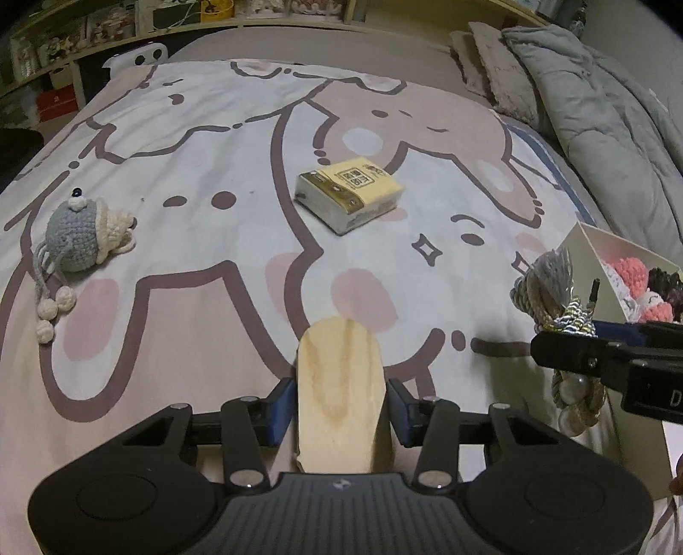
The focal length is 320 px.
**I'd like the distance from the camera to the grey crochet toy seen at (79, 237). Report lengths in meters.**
0.14 m

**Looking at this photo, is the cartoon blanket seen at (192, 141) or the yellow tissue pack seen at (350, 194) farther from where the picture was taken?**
the cartoon blanket

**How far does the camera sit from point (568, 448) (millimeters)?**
61 mm

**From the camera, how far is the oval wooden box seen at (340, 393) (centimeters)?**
14 cm

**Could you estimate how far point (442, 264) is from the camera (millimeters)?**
240 mm

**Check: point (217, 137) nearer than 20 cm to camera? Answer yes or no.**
no

